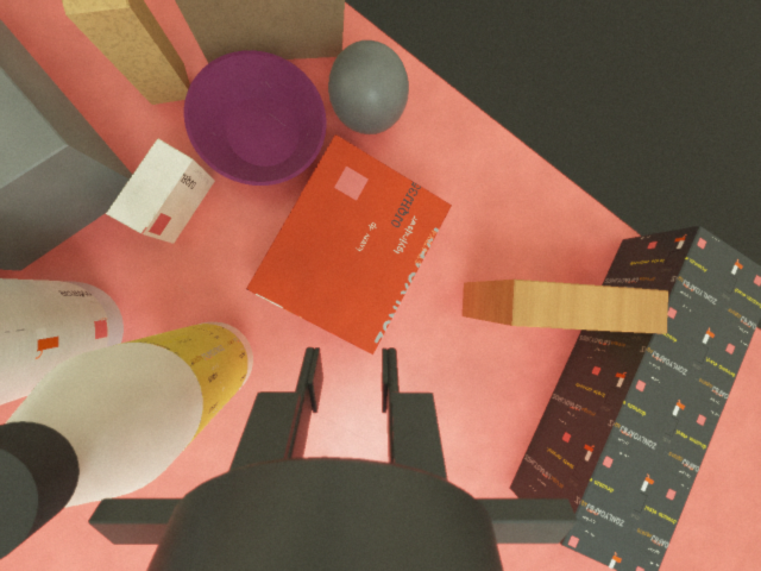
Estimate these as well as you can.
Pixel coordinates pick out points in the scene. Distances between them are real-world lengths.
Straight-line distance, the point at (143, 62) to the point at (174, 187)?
7.6 cm
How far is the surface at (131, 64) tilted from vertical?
0°
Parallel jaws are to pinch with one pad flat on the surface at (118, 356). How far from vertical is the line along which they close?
66°
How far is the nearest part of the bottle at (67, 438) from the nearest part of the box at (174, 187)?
6.0 cm
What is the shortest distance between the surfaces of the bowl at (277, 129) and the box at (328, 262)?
0.4 cm
